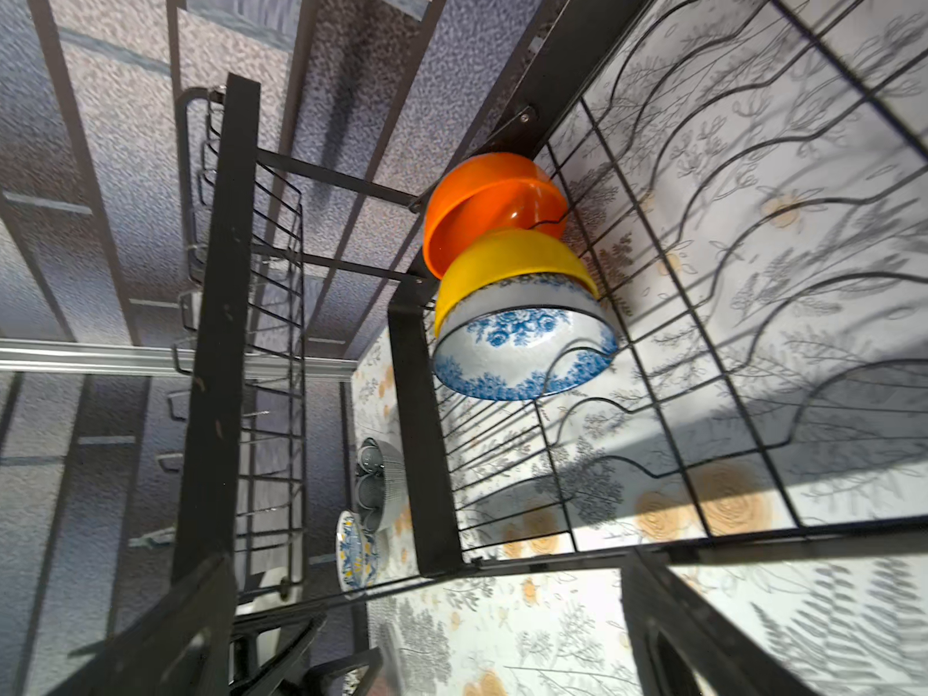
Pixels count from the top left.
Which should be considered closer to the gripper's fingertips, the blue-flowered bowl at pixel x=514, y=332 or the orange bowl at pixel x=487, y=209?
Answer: The blue-flowered bowl
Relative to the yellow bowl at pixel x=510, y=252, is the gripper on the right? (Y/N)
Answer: N
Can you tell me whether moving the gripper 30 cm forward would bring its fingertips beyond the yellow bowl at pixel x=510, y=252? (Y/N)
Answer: Y
